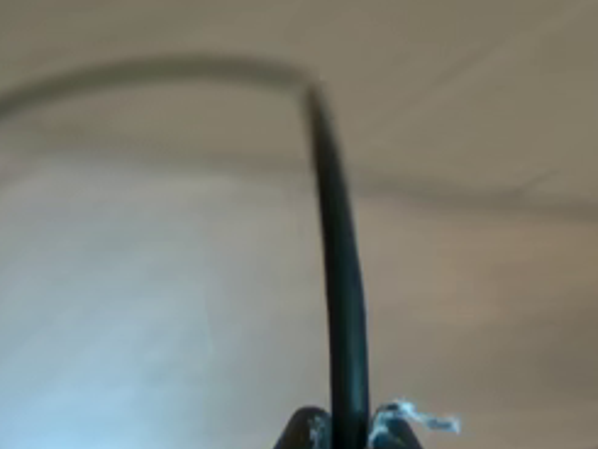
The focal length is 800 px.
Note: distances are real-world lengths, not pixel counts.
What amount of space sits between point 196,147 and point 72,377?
4.89 inches

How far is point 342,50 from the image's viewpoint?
32.3 centimetres

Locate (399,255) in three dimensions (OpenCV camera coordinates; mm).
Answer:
(60, 18, 471)

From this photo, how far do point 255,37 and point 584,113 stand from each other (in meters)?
0.190

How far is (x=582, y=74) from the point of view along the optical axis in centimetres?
35.7

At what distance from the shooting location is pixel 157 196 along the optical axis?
1.334 ft

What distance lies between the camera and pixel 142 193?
0.403 meters

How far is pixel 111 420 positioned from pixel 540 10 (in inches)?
10.03

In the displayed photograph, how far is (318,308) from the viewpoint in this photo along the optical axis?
1.419 ft

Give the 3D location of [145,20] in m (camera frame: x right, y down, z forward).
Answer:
(-0.056, -0.076, 0.295)

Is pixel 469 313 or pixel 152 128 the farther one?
pixel 469 313

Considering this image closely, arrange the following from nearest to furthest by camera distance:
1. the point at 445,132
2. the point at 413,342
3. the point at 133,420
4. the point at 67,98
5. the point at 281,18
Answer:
1. the point at 281,18
2. the point at 67,98
3. the point at 133,420
4. the point at 445,132
5. the point at 413,342

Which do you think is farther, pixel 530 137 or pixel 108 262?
pixel 530 137

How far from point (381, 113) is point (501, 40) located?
0.260ft

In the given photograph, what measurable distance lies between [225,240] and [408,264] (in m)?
0.117

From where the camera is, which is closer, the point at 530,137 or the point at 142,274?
the point at 142,274

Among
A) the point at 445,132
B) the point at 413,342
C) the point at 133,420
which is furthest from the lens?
the point at 413,342

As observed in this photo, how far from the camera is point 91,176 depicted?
0.393 meters

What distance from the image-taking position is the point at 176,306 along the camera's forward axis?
1.297 feet

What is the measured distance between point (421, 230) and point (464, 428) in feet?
0.387

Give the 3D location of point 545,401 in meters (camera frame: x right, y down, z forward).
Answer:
(0.154, 0.110, 0.492)

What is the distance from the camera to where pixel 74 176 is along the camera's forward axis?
389 mm

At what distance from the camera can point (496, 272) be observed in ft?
1.653
